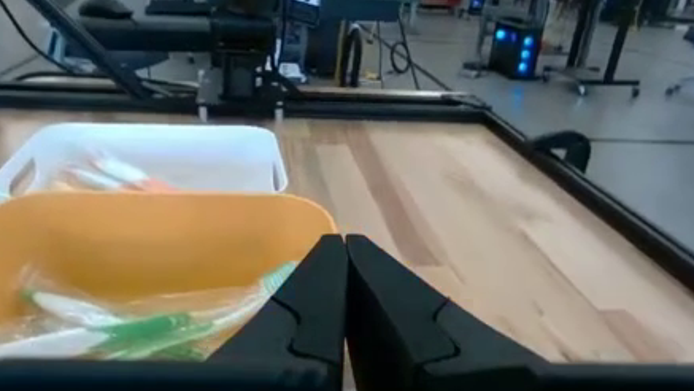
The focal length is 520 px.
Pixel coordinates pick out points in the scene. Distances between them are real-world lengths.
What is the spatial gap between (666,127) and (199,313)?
444.8cm

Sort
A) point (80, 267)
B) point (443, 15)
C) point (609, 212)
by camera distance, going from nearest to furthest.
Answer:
point (80, 267) < point (609, 212) < point (443, 15)

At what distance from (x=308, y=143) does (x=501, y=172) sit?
0.236 m

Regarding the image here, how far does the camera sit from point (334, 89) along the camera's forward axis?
84.8 centimetres

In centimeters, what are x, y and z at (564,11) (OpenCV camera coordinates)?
(196.6, -167.3, 479.7)

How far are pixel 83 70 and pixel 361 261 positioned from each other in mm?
845

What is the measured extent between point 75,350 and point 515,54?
194.68 inches

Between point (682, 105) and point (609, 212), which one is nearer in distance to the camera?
point (609, 212)

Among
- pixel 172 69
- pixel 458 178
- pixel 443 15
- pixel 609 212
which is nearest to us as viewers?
pixel 609 212

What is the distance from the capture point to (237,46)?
0.694 m

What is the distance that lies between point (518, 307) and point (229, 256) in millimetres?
217

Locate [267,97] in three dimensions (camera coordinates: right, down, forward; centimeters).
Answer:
(-11.6, -14.2, 73.5)

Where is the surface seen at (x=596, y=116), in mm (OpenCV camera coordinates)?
(1889, -606, 4094)

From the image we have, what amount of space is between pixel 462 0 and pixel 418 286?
535.7cm

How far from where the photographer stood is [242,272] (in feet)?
1.135

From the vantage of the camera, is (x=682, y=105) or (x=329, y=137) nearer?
(x=329, y=137)

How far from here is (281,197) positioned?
33.3 centimetres

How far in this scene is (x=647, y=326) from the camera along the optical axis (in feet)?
1.305

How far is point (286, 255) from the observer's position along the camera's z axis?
0.341 m

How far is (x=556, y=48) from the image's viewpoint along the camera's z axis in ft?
16.632

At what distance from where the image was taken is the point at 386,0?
1166 millimetres

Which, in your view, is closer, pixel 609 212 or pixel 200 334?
pixel 200 334

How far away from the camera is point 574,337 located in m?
0.376
